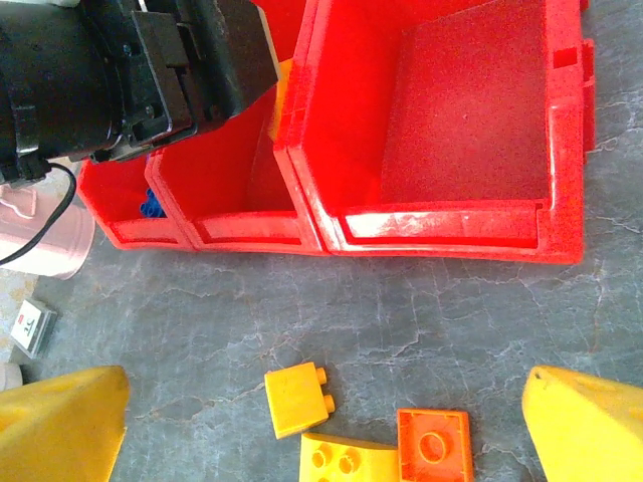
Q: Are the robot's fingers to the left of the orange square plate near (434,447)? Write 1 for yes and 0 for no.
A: 1
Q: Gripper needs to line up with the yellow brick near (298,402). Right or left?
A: left
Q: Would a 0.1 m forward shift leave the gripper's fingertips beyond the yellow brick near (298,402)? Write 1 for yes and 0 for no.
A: 1
